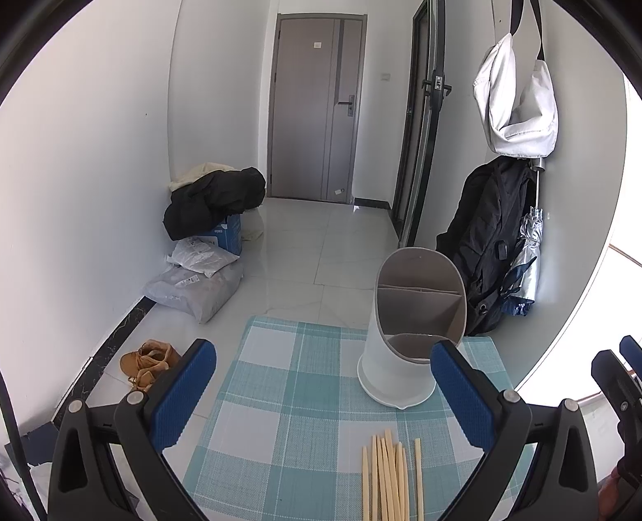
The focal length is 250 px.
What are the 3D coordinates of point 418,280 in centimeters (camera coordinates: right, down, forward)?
(12.0, 2.4, 29.6)

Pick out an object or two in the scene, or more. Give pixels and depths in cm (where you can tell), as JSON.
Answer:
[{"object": "teal checked tablecloth", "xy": [281, 395], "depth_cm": 28.8}, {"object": "black coat", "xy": [491, 247], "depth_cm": 42.9}, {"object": "white bag", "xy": [499, 95], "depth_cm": 32.0}, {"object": "white utensil holder", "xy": [409, 333]}]

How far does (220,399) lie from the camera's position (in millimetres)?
268

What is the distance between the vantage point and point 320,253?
1.537 meters

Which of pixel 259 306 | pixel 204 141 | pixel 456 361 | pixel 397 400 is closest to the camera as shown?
pixel 456 361

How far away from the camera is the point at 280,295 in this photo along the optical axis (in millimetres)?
1150

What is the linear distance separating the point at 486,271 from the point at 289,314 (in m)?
0.790

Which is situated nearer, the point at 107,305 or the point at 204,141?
the point at 107,305

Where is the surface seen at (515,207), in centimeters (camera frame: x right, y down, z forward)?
(39.0, -11.3, 39.2)

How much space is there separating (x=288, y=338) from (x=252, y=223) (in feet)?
4.383

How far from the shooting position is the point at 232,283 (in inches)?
42.83

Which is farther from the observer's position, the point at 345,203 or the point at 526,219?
the point at 345,203

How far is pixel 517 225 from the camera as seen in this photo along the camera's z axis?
0.400 metres

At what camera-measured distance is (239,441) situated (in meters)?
0.221

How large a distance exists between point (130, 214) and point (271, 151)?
5.847 feet

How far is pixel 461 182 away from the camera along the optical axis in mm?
820

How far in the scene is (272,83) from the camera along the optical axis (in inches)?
76.60

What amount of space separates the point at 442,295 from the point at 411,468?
0.209m
